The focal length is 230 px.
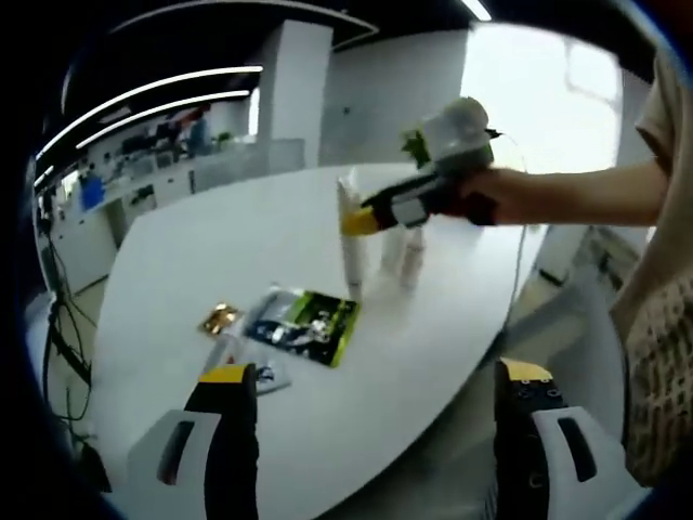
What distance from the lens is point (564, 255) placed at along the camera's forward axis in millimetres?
1546

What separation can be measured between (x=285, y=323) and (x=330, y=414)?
0.486ft

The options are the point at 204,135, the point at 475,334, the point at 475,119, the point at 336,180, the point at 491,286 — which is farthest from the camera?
the point at 204,135

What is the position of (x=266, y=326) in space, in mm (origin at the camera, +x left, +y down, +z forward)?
(145, 85, 298)

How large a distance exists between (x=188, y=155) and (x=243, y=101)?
2.74 meters

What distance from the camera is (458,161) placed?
19.4 centimetres

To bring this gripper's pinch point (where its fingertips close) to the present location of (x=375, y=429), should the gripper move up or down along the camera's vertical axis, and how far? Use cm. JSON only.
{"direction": "down", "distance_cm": 12.1}

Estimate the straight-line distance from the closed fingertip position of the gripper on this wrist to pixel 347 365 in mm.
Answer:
160

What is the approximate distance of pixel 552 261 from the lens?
1659 mm

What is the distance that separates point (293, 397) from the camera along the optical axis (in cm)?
22.1

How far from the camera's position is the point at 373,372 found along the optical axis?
0.857 ft

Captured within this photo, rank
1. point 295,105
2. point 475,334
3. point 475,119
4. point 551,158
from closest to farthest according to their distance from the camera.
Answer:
point 475,119, point 475,334, point 551,158, point 295,105

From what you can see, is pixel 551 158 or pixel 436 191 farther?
pixel 551 158

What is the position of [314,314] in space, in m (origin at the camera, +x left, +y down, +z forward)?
(0.079, 0.070, 0.327)

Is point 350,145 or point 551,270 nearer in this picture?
point 551,270

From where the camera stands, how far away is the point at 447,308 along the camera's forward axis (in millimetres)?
365

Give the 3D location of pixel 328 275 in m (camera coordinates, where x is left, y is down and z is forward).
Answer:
(0.072, 0.016, 0.411)

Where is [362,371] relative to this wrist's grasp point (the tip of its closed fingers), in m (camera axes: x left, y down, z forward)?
(0.005, 0.077, 0.137)

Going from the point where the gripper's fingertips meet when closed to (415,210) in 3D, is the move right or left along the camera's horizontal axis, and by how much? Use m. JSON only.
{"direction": "right", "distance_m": 0.048}

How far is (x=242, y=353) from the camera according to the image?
0.829ft

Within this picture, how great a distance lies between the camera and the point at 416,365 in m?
0.27

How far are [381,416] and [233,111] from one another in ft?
21.25

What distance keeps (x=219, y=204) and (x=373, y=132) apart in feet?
8.36

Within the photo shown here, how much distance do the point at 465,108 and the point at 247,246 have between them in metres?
0.49

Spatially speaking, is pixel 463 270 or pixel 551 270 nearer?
pixel 463 270

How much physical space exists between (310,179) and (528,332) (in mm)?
1032

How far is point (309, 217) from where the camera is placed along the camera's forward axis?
2.046 ft
